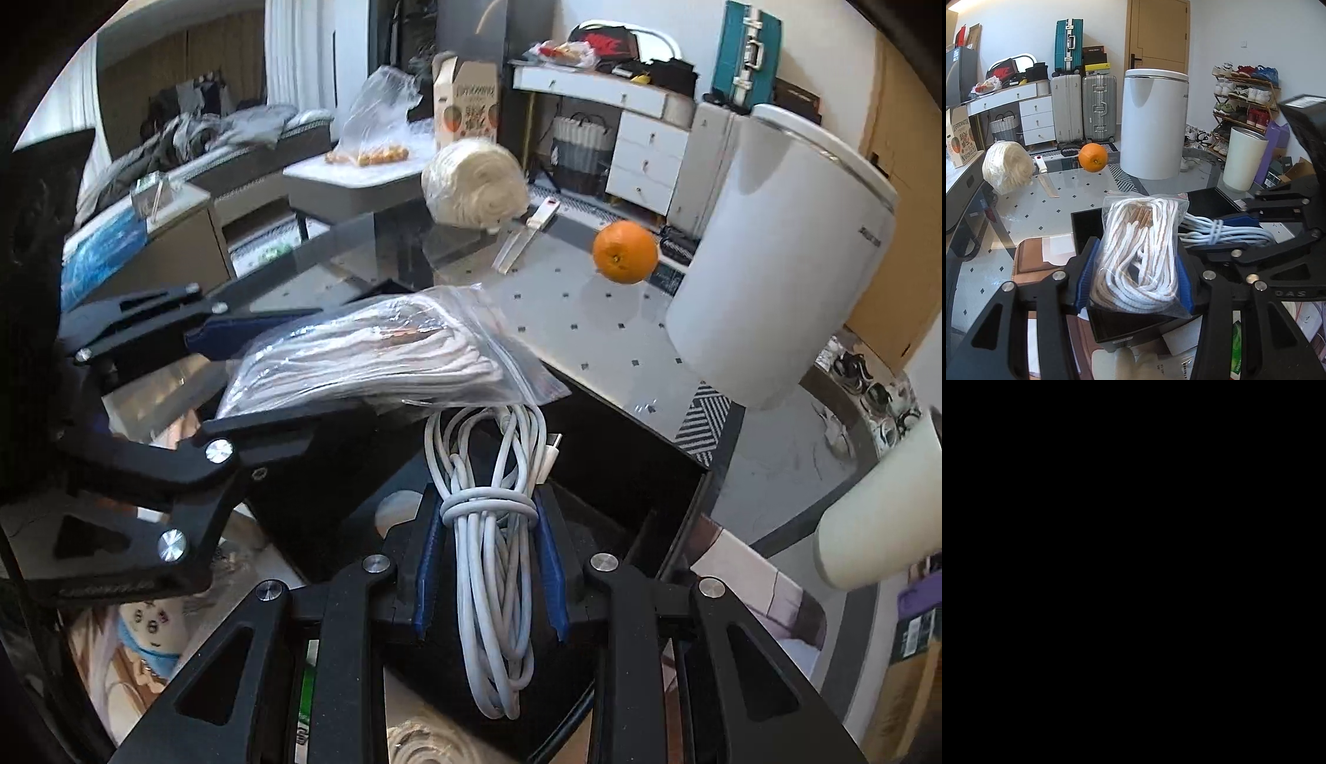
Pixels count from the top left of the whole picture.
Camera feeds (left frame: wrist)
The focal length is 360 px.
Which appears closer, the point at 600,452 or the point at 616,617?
the point at 616,617

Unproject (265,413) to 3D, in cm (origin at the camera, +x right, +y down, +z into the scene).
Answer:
(-6.0, 0.2, 8.4)

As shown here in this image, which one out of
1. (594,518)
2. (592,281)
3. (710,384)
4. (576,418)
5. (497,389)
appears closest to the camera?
(497,389)

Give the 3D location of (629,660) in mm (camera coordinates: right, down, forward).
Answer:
(24, 44, 48)

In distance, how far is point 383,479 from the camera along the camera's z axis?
18.2 centimetres

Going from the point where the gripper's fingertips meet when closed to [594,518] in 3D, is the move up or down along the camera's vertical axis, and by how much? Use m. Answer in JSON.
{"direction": "down", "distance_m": 0.020}

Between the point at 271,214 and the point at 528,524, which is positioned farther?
the point at 271,214

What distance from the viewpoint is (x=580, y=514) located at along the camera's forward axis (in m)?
0.17

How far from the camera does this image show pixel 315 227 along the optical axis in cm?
109.8

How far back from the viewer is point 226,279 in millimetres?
544

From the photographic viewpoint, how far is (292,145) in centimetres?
117.8

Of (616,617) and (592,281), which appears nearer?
(616,617)

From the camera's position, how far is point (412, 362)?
0.347ft

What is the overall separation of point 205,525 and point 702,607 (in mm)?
111

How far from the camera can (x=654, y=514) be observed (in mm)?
135

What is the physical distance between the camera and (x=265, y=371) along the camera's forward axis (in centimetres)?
10.3

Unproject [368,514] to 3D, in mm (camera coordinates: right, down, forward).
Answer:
(-61, 55, 171)

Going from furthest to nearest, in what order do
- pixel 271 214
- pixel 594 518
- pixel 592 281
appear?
pixel 271 214
pixel 592 281
pixel 594 518

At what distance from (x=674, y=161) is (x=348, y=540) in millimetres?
1863

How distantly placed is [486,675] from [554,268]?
33.8 cm

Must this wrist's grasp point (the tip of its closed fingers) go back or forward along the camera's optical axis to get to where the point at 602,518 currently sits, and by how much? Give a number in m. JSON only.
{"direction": "forward", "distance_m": 0.044}

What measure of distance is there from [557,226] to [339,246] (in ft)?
0.84

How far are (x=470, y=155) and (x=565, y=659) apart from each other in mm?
434

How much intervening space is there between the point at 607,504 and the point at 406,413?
0.11 meters

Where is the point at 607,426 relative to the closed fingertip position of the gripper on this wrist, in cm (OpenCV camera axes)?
(4.4, -2.9, 0.4)

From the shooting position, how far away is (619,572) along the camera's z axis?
0.242 ft

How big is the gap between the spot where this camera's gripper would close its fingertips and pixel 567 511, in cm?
6.3
